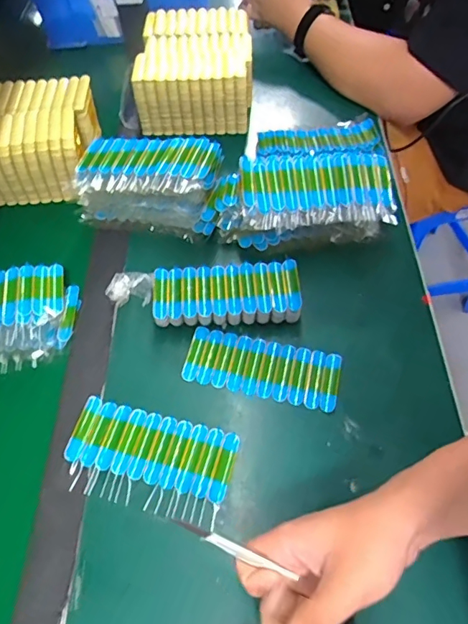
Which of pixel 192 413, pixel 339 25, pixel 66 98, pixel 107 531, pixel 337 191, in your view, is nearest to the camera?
pixel 107 531

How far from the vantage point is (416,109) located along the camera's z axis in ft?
2.360

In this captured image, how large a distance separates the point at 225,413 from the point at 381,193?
0.296m

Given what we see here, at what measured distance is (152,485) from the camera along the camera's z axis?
435 mm

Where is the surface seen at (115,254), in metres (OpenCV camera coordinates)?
(-0.150, -0.072, 0.599)

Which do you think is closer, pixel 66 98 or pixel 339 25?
pixel 66 98

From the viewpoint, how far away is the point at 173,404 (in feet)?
1.558

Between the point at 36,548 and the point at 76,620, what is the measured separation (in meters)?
0.065

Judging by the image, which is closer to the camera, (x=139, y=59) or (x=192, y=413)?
(x=192, y=413)

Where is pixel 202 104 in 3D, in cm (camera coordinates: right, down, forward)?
(-4.5, -28.9, 65.7)

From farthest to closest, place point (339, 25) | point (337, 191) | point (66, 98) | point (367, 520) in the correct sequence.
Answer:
point (339, 25) > point (66, 98) > point (337, 191) > point (367, 520)

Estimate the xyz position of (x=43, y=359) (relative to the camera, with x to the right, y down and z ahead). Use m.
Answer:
(-0.202, 0.050, 0.506)

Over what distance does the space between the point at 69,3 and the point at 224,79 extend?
37.1 centimetres

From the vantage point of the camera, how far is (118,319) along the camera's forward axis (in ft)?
1.728

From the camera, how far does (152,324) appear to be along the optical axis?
52.0 cm

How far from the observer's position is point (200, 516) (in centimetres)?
41.7

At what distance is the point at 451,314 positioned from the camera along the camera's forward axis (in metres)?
1.408

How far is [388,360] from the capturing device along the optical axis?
1.647 ft

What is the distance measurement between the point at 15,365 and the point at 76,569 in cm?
21.4

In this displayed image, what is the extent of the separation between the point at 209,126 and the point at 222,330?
340mm

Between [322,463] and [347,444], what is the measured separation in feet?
0.099

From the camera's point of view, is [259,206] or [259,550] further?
[259,206]

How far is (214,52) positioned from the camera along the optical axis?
66.6 cm
